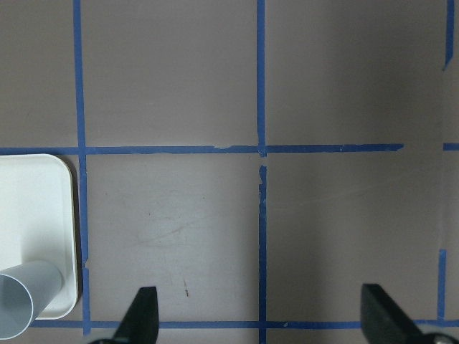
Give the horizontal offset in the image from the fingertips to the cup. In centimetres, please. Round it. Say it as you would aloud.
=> left twenty-four centimetres
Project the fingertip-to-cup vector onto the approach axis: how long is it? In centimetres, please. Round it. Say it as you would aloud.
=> twenty-one centimetres
